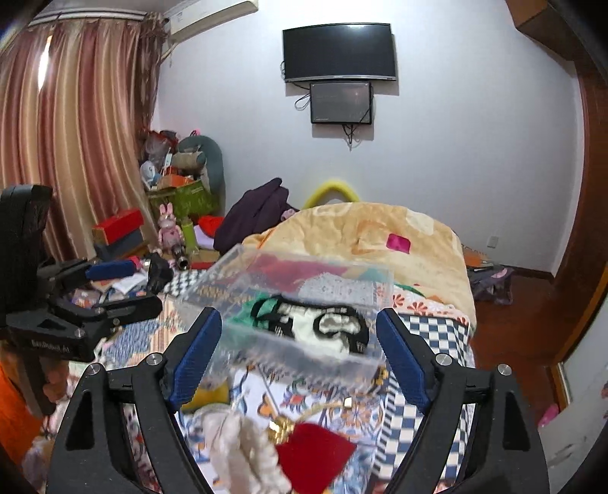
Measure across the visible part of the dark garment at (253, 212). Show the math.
True size ≈ 38.4 cm
Opposite edges: (215, 233), (288, 193)
Apparent size = √((288 − 215)² + (233 − 193)²) = 83 px
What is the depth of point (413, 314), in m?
0.320
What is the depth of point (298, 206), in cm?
175.0
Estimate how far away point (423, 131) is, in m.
1.201
